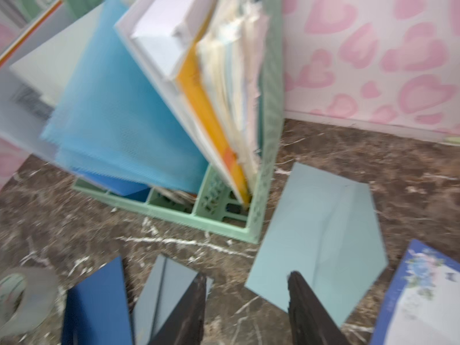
> What's the approach-axis offset to the paper at (324, 240) from the fingertips (cm)? Number only.
16.8
> How far apart sideways are the gripper tips and the paper at (324, 240), and in what direction (cm)? Number only. Count right as positive.
+12.1
